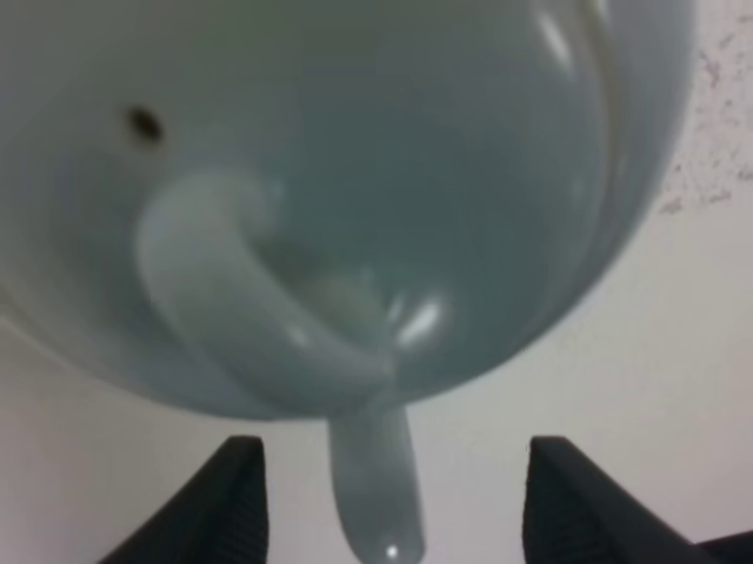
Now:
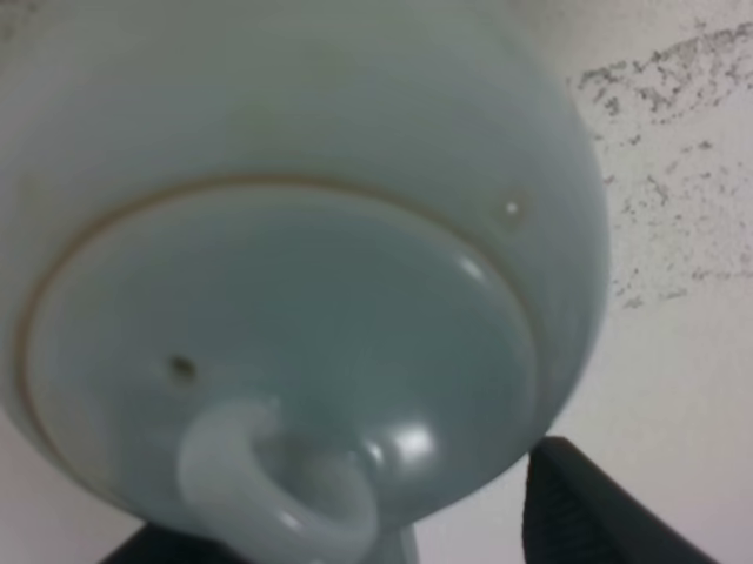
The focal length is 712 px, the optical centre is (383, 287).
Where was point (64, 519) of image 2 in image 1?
[44, 443]
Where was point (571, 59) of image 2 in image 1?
out of view
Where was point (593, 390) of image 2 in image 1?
[619, 309]
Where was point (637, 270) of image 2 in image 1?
[679, 167]
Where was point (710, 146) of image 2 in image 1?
out of view
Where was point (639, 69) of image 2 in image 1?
out of view
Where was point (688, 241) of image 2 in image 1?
[738, 133]
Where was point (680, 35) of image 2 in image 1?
out of view
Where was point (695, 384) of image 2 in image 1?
[730, 305]
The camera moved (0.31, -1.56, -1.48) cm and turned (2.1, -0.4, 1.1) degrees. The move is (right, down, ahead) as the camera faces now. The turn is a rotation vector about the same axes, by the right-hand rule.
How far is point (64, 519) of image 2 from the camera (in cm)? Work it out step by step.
Match in image 1: (44, 443)
Lens distortion: small
Corrected for the turn = (44, 443) rotated by (-2.1, 0.4, -1.1) degrees = (50, 477)
Parallax in y = 477 - 519 = -42 px
Pixels from centre = 477 - 287 = 190 px
Depth = (focal length · move down - pixels from centre · move ahead) / parallax = (712 · (-1.56) - 190 · (-1.48)) / (-42) = (-1110.72 - (-281.2)) / (-42) = -829.52 / (-42) = 19.8 cm
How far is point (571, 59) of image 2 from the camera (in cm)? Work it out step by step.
Match in image 1: out of view, so can't triangulate
Depth ≈ 12.5 cm
